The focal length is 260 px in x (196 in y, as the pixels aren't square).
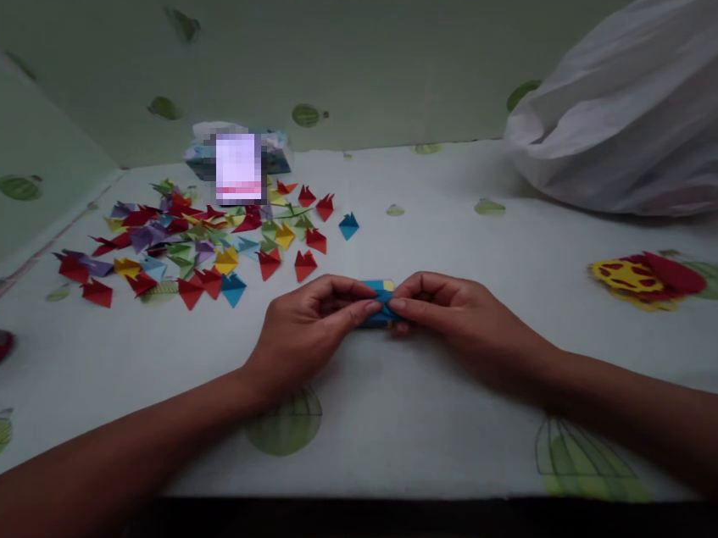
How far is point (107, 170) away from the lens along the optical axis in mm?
508

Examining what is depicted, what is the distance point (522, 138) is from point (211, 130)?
0.493 m

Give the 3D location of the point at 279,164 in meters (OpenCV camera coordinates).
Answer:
(-0.145, -0.252, 0.462)

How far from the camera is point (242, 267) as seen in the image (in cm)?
33.2

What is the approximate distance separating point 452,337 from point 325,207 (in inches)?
11.65

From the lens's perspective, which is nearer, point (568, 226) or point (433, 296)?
point (433, 296)

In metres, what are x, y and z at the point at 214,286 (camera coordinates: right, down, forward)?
(-0.175, 0.029, 0.310)

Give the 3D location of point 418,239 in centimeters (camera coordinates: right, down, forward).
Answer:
(7.9, -5.3, 35.7)

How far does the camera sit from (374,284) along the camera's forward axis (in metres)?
0.296

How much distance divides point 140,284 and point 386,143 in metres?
0.541

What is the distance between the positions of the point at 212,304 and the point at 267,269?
0.082m

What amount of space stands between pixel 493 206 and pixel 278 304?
1.182ft

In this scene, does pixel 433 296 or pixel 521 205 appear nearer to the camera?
pixel 433 296

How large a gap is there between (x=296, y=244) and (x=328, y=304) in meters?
0.156

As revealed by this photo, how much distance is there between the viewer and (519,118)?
11.95 inches

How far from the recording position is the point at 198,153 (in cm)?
42.7

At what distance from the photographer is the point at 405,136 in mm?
539

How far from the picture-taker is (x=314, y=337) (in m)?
0.188

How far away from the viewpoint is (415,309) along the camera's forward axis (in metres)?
0.210

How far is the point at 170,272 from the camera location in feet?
1.092
